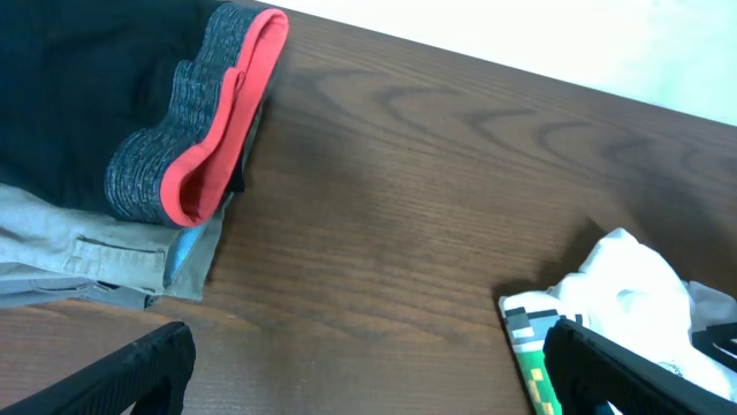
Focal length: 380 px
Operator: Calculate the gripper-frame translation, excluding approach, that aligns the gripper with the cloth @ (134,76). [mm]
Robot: 171 millimetres left; 40 millimetres up
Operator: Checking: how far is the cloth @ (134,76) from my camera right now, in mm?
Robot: roughly 267 millimetres
